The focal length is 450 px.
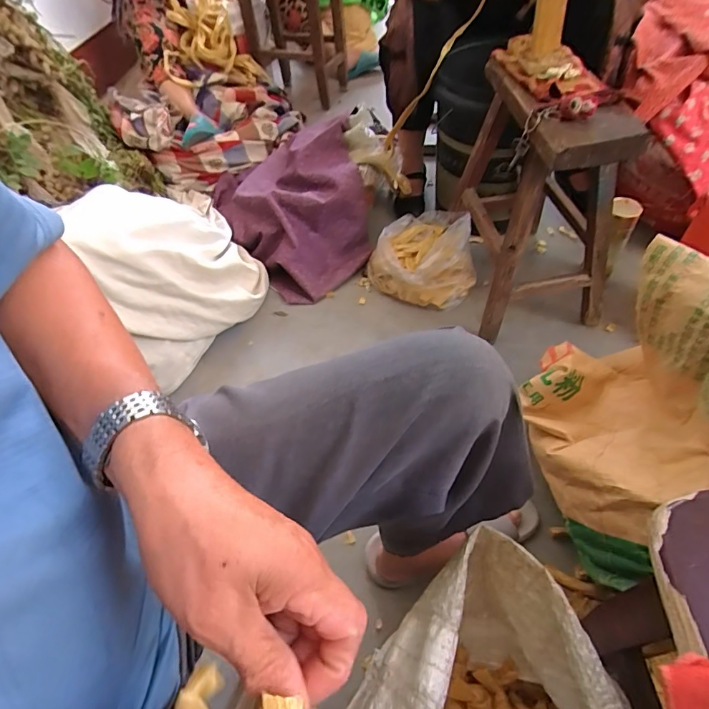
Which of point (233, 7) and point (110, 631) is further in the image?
point (233, 7)

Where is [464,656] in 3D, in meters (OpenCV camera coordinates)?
(0.124, 0.339, 0.505)

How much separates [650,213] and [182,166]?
135.3cm

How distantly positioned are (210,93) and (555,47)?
1226mm

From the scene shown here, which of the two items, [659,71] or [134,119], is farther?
[134,119]

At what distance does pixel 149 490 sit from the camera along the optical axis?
0.696 feet

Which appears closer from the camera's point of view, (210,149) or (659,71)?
(659,71)

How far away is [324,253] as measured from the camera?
1.175 meters

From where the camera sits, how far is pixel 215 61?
5.514ft

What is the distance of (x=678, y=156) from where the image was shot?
1.003m

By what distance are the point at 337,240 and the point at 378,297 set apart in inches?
8.48

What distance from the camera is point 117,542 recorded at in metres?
0.250

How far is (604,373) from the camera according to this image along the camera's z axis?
0.754m

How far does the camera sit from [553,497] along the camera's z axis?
2.320 ft

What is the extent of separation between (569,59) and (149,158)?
4.058 feet

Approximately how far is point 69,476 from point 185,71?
6.119 feet

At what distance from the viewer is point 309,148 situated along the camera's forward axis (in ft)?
4.121

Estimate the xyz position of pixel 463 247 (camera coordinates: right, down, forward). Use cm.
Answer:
(25.1, -24.6, 103.3)

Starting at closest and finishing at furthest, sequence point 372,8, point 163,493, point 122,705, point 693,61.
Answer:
point 163,493
point 122,705
point 693,61
point 372,8

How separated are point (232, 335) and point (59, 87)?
2.584 ft

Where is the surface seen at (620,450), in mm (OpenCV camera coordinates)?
(372, 134, 628)

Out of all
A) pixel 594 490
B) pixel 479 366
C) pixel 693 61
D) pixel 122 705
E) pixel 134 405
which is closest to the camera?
pixel 134 405

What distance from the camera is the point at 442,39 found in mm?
1006
